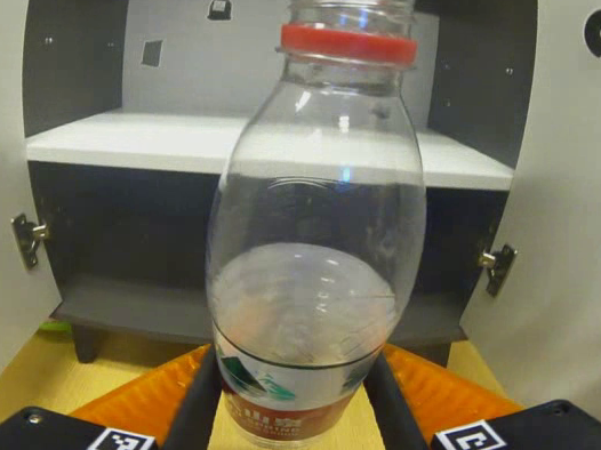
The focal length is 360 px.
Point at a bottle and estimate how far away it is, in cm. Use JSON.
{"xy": [318, 225], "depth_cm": 7.9}
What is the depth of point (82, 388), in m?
0.317
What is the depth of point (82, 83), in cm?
38.5
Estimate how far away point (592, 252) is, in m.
0.186
